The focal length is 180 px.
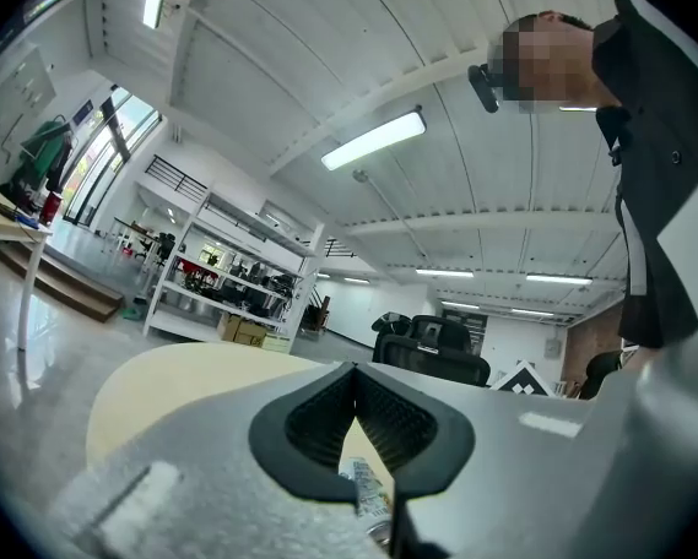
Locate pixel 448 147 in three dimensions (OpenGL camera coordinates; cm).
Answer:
(99.7, 131.7, -146.2)

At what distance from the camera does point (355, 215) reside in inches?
131.19

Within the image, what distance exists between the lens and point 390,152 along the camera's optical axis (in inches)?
70.37

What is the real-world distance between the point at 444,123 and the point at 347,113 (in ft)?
2.946

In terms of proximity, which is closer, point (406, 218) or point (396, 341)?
point (396, 341)

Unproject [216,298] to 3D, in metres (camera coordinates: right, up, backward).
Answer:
(-1.716, -0.260, -2.101)

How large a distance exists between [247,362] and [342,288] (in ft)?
18.145

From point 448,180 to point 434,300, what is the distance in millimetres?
3985

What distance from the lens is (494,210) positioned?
194.6 cm

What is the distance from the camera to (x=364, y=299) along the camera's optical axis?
5.635 metres

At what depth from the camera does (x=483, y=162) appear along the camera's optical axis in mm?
1430

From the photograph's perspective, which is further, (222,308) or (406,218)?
(406,218)

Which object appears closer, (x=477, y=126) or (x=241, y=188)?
(x=477, y=126)

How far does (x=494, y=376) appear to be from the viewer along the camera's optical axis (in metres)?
4.456

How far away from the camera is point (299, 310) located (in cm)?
286.4

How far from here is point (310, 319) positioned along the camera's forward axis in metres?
5.992

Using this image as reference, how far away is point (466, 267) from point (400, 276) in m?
1.765

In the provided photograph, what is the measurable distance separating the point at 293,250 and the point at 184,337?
6.949ft

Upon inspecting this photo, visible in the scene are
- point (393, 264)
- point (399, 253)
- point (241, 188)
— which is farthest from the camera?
point (241, 188)

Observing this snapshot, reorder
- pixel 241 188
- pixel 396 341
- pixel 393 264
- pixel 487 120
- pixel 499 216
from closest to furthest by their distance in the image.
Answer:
1. pixel 396 341
2. pixel 487 120
3. pixel 499 216
4. pixel 393 264
5. pixel 241 188

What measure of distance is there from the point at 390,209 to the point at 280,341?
265.8 centimetres

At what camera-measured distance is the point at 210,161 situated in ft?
17.142

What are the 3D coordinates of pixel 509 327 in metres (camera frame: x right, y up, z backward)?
(4.984, -1.565, -4.590)
